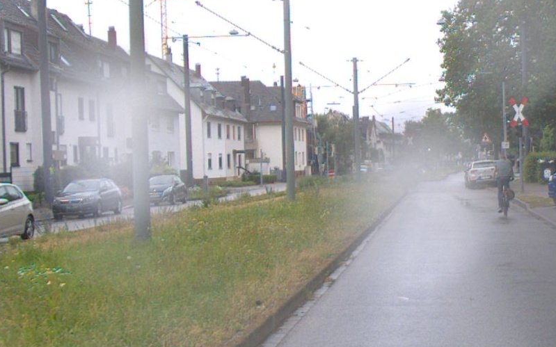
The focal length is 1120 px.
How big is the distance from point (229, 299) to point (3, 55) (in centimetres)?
4847

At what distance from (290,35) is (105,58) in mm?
38845

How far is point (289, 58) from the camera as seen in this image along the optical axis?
126ft

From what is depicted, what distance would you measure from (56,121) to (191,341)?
55345 mm

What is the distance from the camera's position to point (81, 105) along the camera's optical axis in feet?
229

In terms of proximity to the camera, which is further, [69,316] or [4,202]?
[4,202]

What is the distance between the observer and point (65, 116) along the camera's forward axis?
6625cm

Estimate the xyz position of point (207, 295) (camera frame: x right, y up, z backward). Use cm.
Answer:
(-67, -112, -1098)

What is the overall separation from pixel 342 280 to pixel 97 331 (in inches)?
271

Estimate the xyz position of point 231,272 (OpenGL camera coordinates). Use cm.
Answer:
(-55, -112, -1353)

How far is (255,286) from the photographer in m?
12.2

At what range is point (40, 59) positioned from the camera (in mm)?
61801

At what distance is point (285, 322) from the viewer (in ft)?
37.0

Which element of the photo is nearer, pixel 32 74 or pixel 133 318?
pixel 133 318

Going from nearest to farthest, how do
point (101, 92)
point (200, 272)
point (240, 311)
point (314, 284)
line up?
1. point (240, 311)
2. point (200, 272)
3. point (314, 284)
4. point (101, 92)

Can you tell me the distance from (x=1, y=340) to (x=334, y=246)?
10758 millimetres

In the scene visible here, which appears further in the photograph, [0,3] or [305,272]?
[0,3]

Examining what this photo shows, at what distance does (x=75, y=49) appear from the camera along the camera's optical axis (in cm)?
7392

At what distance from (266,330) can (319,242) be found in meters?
8.61

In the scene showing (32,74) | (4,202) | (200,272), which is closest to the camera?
(200,272)

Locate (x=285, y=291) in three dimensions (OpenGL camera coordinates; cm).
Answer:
(9, -127, -1281)

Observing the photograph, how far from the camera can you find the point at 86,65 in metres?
73.7

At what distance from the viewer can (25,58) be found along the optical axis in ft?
200
